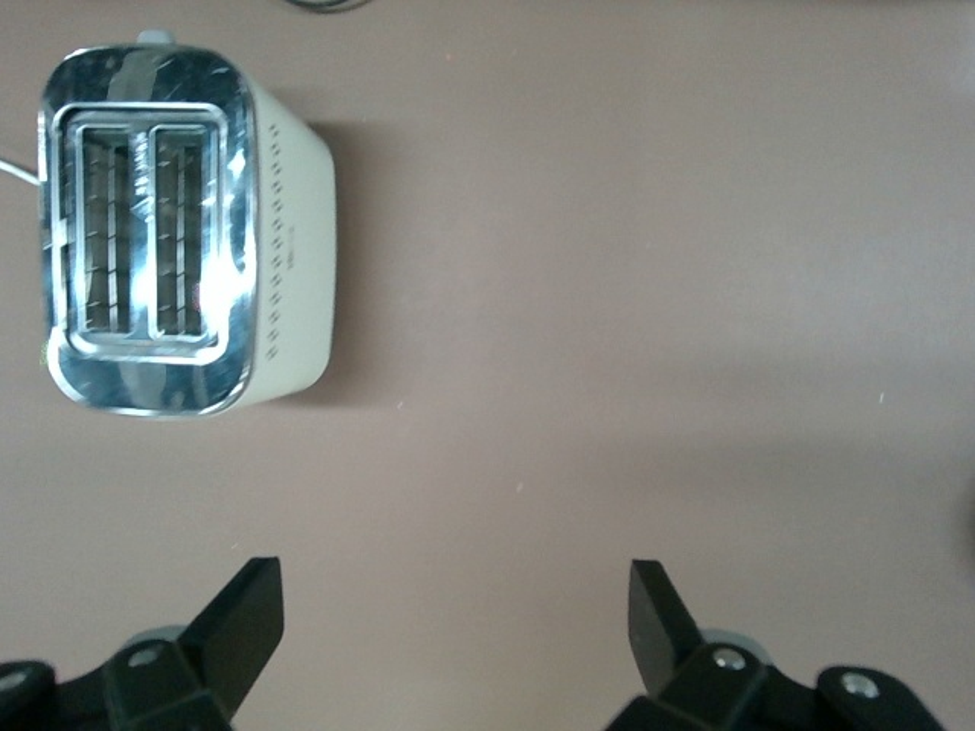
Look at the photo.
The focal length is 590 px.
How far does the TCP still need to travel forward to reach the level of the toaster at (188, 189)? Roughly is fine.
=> 27cm
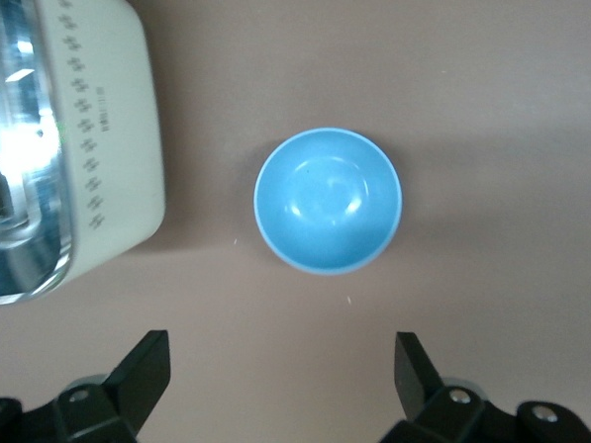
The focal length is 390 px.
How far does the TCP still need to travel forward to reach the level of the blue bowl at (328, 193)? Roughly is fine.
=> 23cm
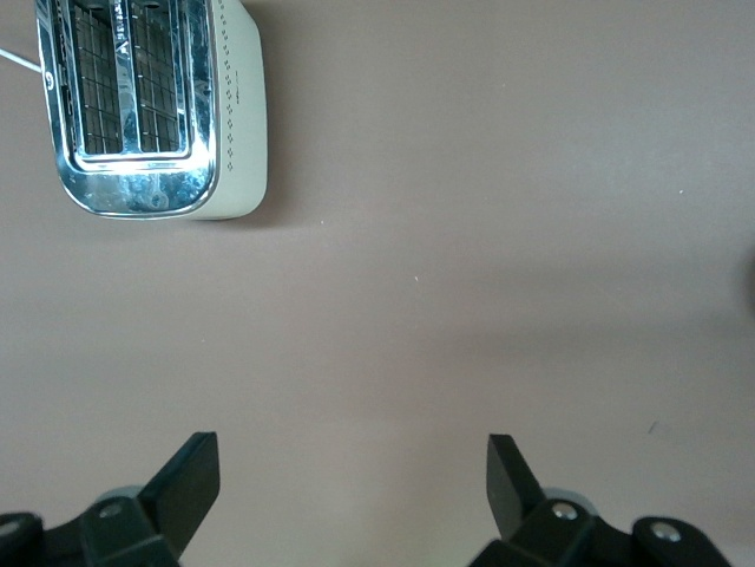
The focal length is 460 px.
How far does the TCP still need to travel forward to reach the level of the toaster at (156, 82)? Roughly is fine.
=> 28cm
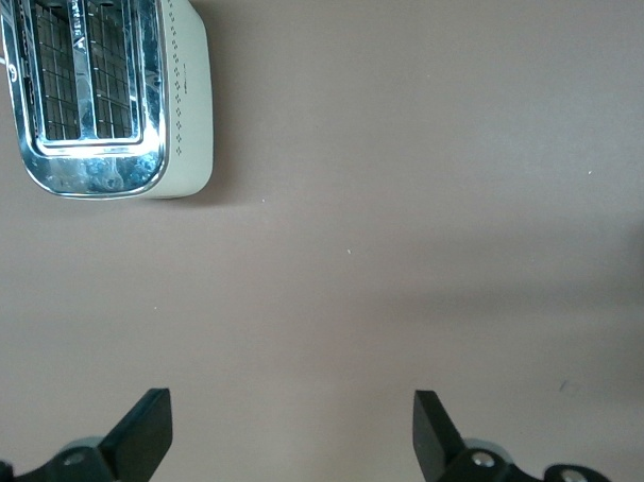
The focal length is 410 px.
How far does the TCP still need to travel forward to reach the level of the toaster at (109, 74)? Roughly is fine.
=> 27cm
